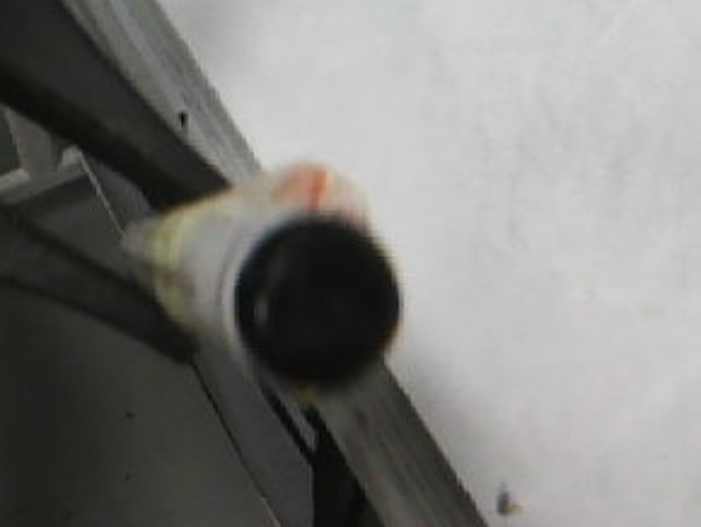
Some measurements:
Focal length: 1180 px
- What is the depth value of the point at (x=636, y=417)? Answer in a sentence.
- I'd estimate 22.5 centimetres.
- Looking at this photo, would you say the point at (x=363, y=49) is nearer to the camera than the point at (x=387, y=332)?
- Nope
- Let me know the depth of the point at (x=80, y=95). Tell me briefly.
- About 17.4 centimetres from the camera.
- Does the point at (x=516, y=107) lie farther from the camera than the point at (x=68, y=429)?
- Nope
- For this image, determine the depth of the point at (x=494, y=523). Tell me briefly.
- Somewhere near 24.2 centimetres.
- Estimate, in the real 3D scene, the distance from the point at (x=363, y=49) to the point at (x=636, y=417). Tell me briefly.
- Around 10.2 centimetres.
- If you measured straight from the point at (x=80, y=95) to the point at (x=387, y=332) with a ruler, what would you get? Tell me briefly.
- Straight line: 9.3 centimetres.
